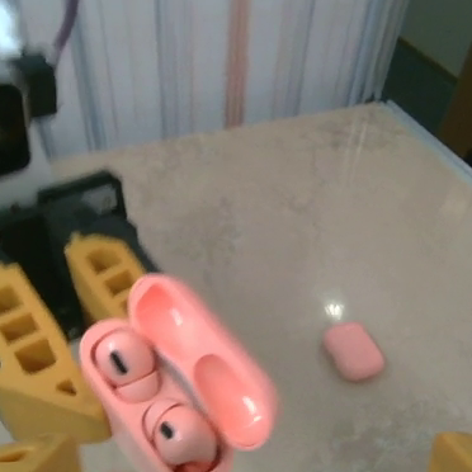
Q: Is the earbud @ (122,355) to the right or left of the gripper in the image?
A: left
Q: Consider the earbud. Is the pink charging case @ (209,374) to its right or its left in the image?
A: right
